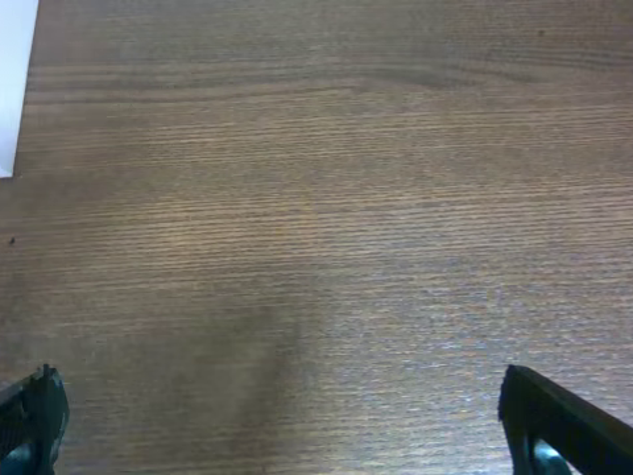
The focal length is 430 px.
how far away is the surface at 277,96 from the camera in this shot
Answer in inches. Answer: Estimated at 9.0 in.
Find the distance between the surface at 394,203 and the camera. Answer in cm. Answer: About 20.6 cm from the camera.
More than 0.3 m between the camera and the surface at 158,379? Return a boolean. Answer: False
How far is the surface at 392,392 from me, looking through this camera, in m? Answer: Its depth is about 0.169 m.
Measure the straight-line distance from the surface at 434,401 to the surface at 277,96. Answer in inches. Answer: I'd say 6.5 in.
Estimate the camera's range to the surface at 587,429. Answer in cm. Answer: About 7.3 cm.
